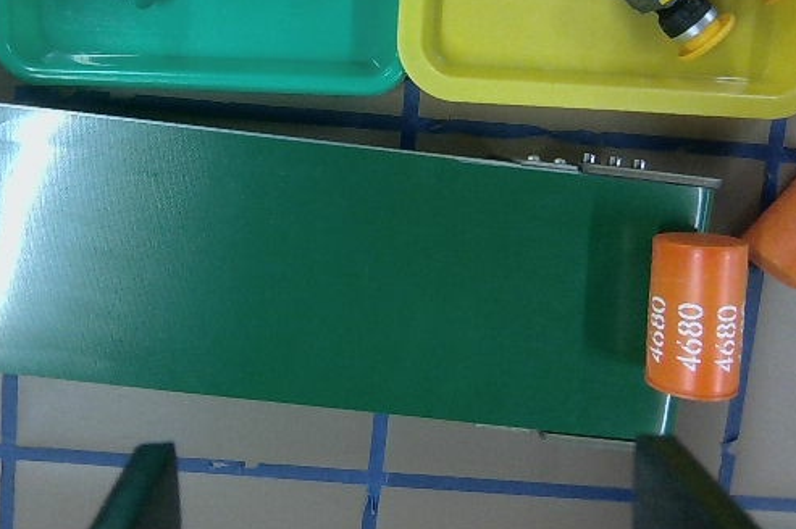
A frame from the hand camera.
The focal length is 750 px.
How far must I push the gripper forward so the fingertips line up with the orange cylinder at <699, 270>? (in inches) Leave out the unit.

9.0

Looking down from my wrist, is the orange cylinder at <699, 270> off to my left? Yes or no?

no

